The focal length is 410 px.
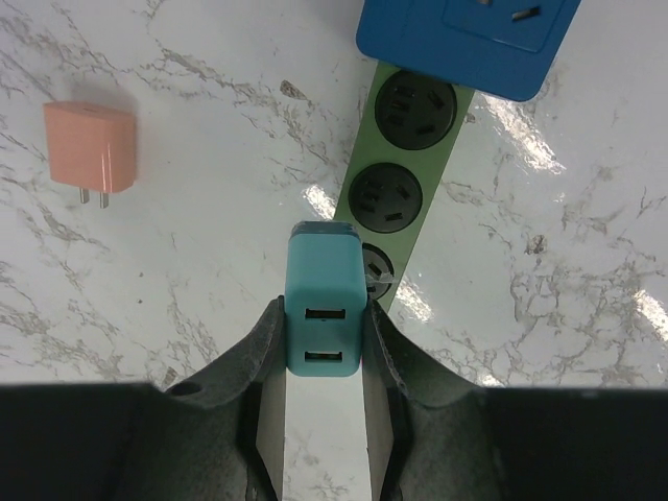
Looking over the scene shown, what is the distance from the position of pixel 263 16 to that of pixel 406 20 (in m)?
0.115

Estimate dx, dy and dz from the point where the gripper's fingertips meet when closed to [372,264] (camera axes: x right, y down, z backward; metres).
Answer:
(0.023, -0.014, -0.071)

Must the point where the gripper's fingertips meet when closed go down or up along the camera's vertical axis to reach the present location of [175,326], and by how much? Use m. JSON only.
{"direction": "down", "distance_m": 0.034}

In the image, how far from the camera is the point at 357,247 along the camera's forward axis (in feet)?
0.463

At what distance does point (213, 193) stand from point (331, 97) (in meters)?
0.092

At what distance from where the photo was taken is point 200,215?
0.846 feet

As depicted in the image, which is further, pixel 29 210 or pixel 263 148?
pixel 29 210

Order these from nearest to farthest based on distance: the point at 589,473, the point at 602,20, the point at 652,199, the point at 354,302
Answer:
the point at 589,473
the point at 354,302
the point at 602,20
the point at 652,199

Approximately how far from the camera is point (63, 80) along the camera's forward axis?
235 mm

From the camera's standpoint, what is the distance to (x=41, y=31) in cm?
22.5

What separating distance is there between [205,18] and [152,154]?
84 mm

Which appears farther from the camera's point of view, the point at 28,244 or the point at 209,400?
the point at 28,244

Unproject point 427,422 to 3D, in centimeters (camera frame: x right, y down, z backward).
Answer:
(1.1, 2.0, -4.7)

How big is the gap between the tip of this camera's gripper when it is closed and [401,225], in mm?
79

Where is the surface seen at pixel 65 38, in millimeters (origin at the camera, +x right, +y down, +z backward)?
(-148, -119, -225)

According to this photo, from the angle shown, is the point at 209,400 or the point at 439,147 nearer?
the point at 209,400

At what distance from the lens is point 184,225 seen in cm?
26.3

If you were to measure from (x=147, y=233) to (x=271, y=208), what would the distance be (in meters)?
0.089

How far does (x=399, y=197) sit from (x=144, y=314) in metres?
0.209

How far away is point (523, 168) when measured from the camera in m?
0.218

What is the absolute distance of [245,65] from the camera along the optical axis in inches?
8.53

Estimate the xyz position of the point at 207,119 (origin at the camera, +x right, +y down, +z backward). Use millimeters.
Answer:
(-71, -75, -232)

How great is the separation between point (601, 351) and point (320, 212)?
198 millimetres

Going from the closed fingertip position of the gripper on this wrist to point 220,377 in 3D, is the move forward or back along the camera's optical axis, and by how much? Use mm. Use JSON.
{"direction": "back", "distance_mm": 69}

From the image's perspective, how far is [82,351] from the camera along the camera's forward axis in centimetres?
32.4

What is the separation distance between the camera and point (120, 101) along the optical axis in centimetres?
23.5

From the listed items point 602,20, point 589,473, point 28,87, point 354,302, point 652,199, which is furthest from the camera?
point 28,87
